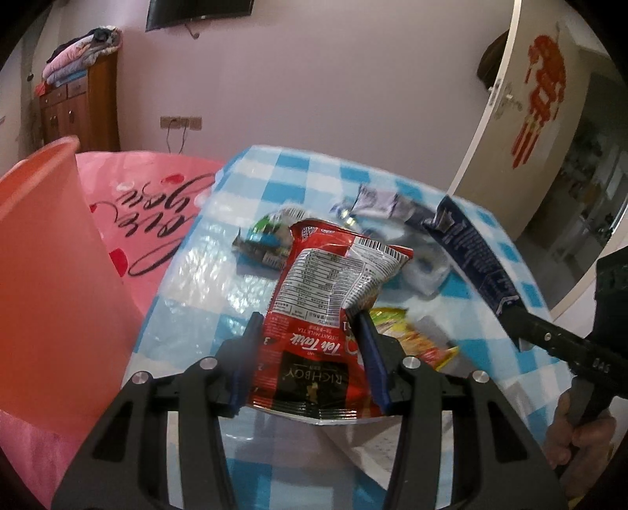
(1) Which one's nearer, point (x=265, y=286) or point (x=479, y=407)?
Solution: point (x=479, y=407)
(2) In this image, which is closer: point (x=228, y=401) or point (x=259, y=351)?
Solution: point (x=228, y=401)
(3) Estimate depth: point (x=214, y=152). I need it in mm. Just the number.
Solution: 1410
(4) Guess how far point (x=140, y=246) is from the lens. I need it in mm. Just the number.
Solution: 336
(5) the depth at point (x=332, y=154) (mm)? Just the number.
Solution: 1362
